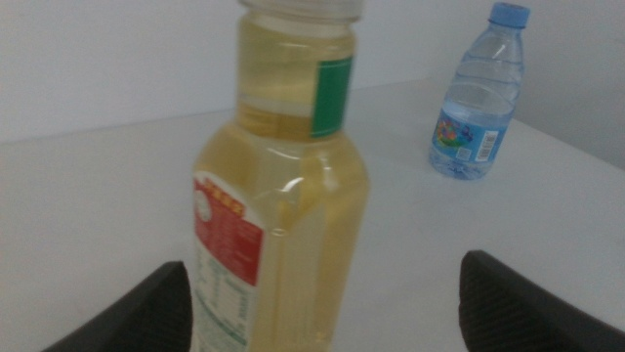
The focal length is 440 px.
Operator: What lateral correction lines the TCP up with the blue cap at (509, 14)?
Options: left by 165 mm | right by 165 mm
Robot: right by 165 mm
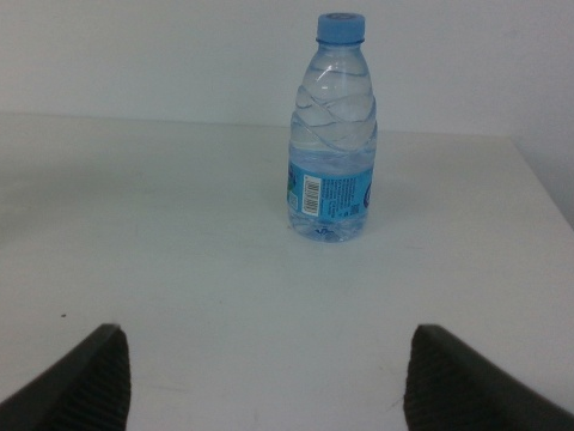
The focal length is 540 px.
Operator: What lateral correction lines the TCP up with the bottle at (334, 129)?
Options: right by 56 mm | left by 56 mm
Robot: right by 56 mm
